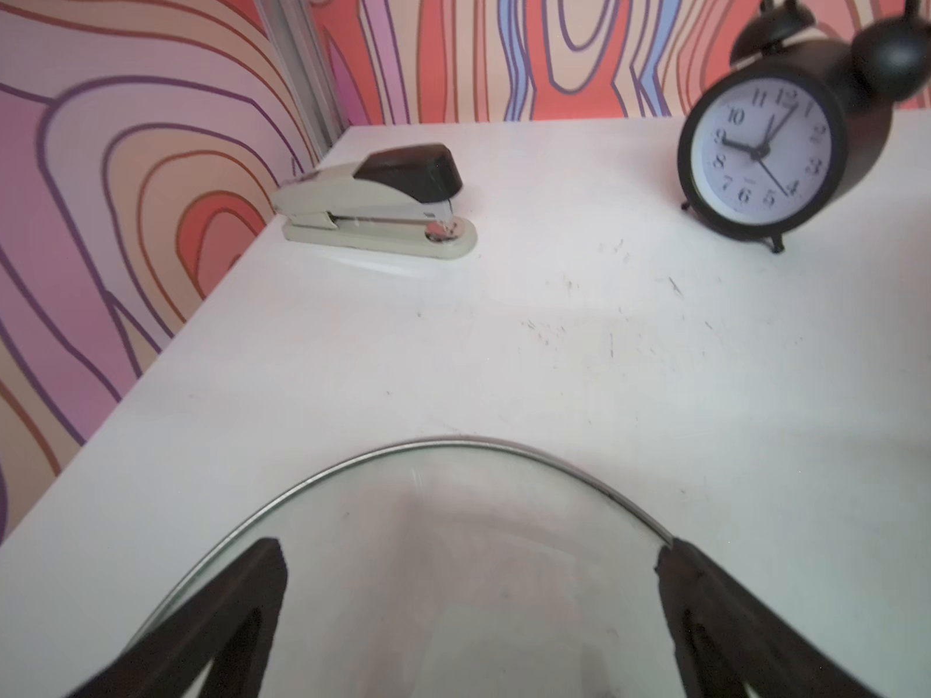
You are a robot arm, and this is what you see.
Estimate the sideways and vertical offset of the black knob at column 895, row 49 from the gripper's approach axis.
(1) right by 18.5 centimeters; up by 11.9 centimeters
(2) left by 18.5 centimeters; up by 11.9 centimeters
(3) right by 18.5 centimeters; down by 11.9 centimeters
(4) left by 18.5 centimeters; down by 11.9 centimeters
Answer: 1
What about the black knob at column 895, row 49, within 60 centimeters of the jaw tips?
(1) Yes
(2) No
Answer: 1
